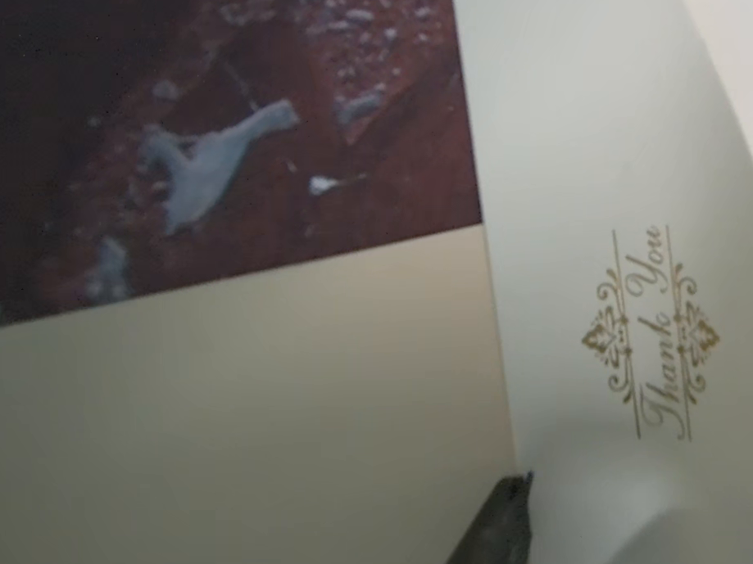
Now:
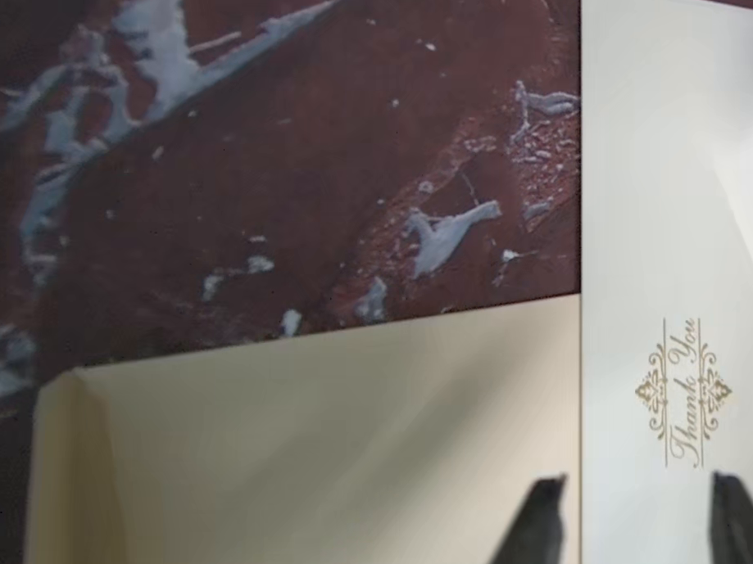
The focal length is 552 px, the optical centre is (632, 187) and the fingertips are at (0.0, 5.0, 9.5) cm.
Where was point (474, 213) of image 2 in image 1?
[253, 123]
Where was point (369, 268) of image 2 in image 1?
[93, 225]
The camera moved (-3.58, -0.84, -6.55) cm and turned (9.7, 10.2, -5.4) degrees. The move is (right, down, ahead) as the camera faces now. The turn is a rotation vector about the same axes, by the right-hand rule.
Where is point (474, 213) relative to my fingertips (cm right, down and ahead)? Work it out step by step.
Same point in image 1: (253, 123)
Lens distortion: small
With the camera's turn undone = (253, 123) rotated by (-9.7, -10.2, 5.4) degrees = (97, 169)
Parallax in x = 97 - 474 = -377 px
Pixels from centre = 97 - 632 = -535 px
Depth = (focal length * move right - pixels from centre * move ahead) / parallax = (552 * (-3.58) - (-535) * (-6.55)) / (-377) = (-1976.16 - 3504.25) / (-377) = -5480.41 / (-377) = 14.5 cm
Right of the camera = (x - centre x) * depth / focal length = (474 - 632) * 14.5 / 552 = -4.2 cm
Down from the camera = (y - centre y) * depth / focal length = (213 - 187) * 14.5 / 552 = 0.7 cm
From the fingertips = (right, down, depth) - fingertips = (-4.2, 0.7, 14.5) - (0.0, 5.0, 9.5) = (-4.2, -4.3, 5.0) cm
Between the fingers? no
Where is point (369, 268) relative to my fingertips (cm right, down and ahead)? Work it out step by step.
Same point in image 1: (93, 225)
Lens distortion: small
With the camera's turn undone = (93, 225) rotated by (-9.7, -10.2, 5.4) degrees = (-165, 271)
Parallax in x = -165 - 369 = -534 px
Pixels from centre = -165 - 632 = -797 px
Depth = (focal length * move right - pixels from centre * move ahead) / parallax = (552 * (-3.58) - (-797) * (-6.55)) / (-534) = (-1976.16 - 5220.35) / (-534) = -7196.51 / (-534) = 13.5 cm
Right of the camera ~ -6.4 cm
Down from the camera ~ 1.8 cm
From the fingertips = (right, down, depth) - fingertips = (-6.4, 1.8, 13.5) - (0.0, 5.0, 9.5) = (-6.4, -3.2, 4.0) cm
Between the fingers? no
